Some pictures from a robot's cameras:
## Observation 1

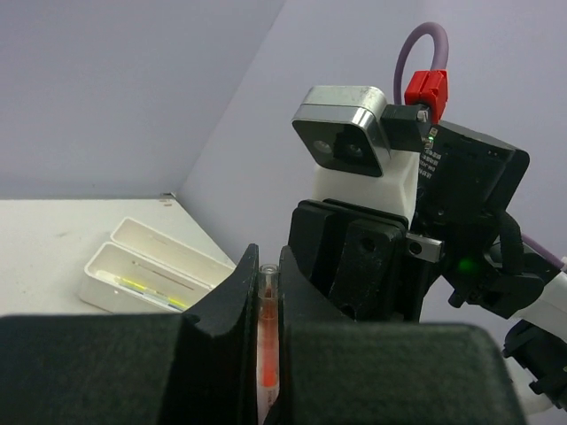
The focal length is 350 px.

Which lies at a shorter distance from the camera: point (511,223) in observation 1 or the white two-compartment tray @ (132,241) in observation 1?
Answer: Point (511,223) in observation 1.
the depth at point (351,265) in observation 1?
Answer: 15.7 cm.
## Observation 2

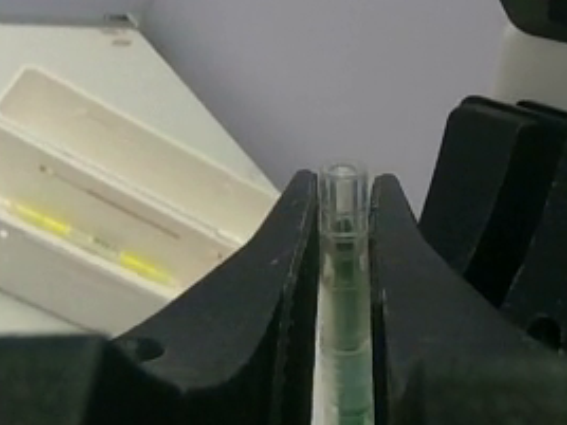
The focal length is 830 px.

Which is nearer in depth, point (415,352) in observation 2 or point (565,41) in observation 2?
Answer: Point (415,352) in observation 2.
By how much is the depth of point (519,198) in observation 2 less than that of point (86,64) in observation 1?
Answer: 41.9 cm.
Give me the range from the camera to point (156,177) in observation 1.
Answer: 93.1 cm.
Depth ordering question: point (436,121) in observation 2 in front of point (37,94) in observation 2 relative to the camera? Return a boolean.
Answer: False
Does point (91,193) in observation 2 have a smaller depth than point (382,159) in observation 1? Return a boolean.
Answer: False
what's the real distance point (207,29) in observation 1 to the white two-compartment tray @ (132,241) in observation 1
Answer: 47.7 cm.
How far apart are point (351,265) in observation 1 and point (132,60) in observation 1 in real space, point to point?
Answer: 68.5 cm.
